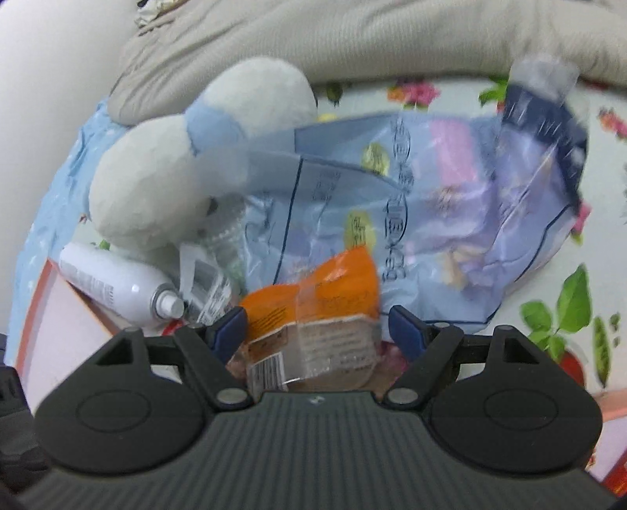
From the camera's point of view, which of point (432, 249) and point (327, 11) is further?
point (327, 11)

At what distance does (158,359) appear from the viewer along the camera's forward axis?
3.08 inches

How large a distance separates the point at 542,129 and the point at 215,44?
366 millimetres

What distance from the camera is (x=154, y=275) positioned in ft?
0.671

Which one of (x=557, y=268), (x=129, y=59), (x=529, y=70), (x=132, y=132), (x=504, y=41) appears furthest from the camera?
(x=129, y=59)

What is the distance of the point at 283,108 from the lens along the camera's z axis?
0.665ft

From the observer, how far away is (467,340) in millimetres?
82

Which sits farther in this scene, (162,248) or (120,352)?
(162,248)

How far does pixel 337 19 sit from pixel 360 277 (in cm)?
27.8

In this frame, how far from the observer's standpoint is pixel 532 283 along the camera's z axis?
0.149 metres

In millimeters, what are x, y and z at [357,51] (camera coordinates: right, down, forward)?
(42, -205, 261)

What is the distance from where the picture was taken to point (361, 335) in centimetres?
11.7

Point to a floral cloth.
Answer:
(568,306)

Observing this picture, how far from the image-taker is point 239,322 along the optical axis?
11.7 centimetres

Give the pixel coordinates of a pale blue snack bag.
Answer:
[430,204]

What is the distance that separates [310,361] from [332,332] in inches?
0.59

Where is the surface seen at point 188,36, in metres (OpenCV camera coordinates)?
(-0.208, -0.329, 0.341)

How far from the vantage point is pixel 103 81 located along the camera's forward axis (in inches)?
39.19

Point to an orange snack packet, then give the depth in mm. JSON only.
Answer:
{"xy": [314, 290], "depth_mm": 132}

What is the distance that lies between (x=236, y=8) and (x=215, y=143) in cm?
30.7
